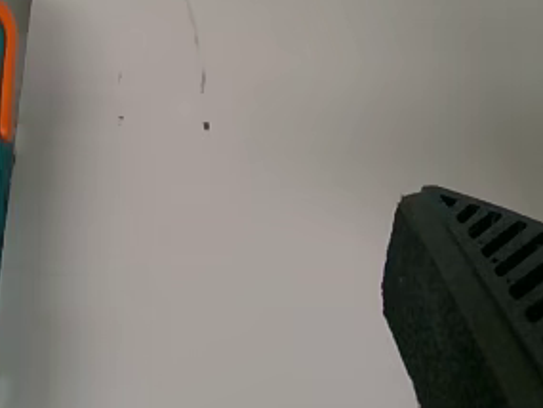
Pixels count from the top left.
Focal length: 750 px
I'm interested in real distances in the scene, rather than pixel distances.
The distance from point 330,203 to point 542,81 is 18.4 cm.
Relative to the camera, point 330,203 sits at a depth of 48.5 cm.
By my estimate, point 542,81 is 54.5 cm from the camera.
